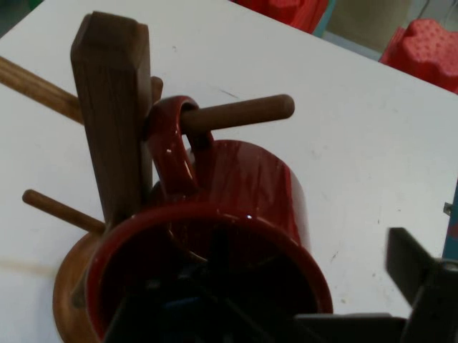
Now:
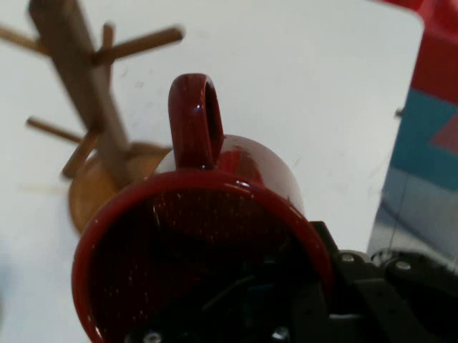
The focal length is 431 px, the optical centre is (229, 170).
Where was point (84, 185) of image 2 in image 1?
[78, 268]
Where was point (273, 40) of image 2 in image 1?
[307, 112]
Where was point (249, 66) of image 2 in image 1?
[280, 139]
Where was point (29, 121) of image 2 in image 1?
[27, 197]
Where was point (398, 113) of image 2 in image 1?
[447, 208]
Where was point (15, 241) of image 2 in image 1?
out of view
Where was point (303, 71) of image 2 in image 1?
[339, 150]
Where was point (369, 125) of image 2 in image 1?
[416, 218]
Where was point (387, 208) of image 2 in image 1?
hidden
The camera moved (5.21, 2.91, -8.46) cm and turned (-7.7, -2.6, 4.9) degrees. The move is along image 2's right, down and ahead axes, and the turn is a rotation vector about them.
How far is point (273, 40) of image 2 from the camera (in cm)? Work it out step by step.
Match in image 1: (307, 112)
Lens distortion: small
Corrected for the turn = (307, 112) rotated by (7.7, 2.6, -4.9) degrees = (322, 43)
Disparity in x = 322 − 273 = 49 px
Pixels from centre = 322 − 229 = 93 px
Depth = (focal length × move right − pixels from centre × move ahead) / disparity = (431 × 5.21 − 93 × (-8.46)) / 49 = (2245.51 − (-786.78)) / 49 = 3032.29 / 49 = 61.9 cm
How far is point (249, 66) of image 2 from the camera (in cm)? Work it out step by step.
Match in image 1: (280, 139)
Lens distortion: small
Corrected for the turn = (280, 139) rotated by (7.7, 2.6, -4.9) degrees = (296, 74)
Disparity in x = 296 − 249 = 47 px
Pixels from centre = 296 − 229 = 67 px
Depth = (focal length × move right − pixels from centre × move ahead) / disparity = (431 × 5.21 − 67 × (-8.46)) / 47 = (2245.51 − (-566.82)) / 47 = 2812.33 / 47 = 59.8 cm
